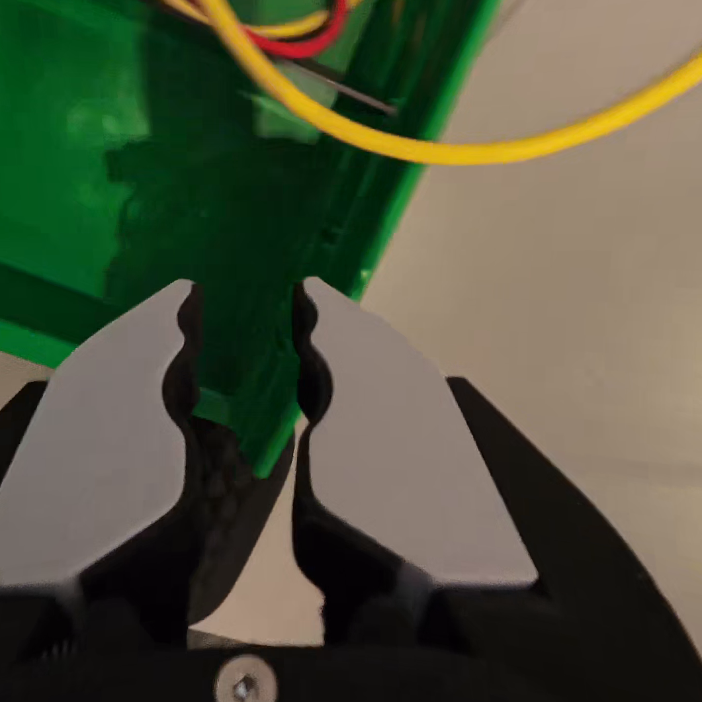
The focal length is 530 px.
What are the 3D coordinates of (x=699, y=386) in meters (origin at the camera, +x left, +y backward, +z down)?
(-0.194, -0.354, 0.018)

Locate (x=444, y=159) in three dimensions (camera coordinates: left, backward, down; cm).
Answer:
(-2.5, -15.6, -5.5)

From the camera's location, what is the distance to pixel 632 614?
0.227ft

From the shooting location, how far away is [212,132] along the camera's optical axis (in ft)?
0.771

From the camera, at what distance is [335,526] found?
0.072 meters

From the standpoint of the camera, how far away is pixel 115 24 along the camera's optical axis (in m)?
0.209

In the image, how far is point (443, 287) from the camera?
0.294m

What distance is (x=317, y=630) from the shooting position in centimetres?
38.0

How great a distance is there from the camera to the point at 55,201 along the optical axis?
0.759 ft

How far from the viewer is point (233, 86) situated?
0.229 metres

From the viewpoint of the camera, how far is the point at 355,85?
0.226 m
